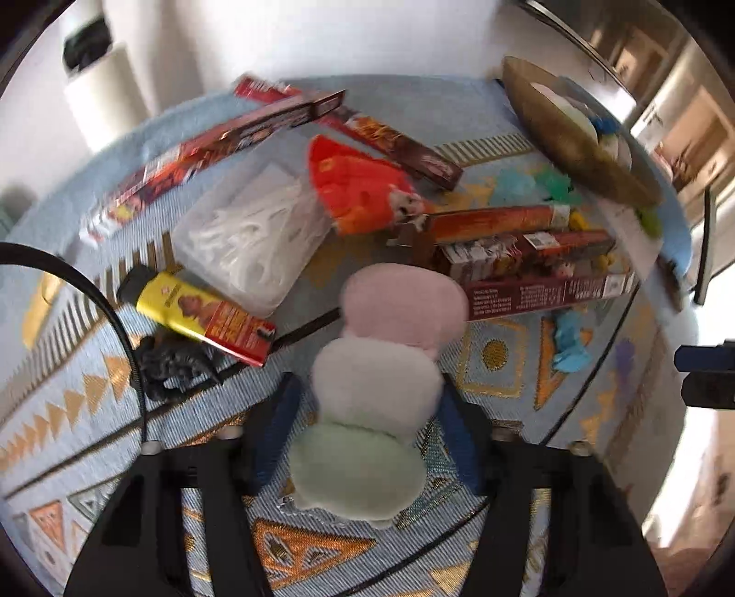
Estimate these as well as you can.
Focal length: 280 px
Is the patterned mat at (496, 358) nearer the camera than the spot at (317, 141) is? (yes/no)
No.
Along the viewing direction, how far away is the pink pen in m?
Not found.
How far does the camera sit from the yellow tube in m?
0.106
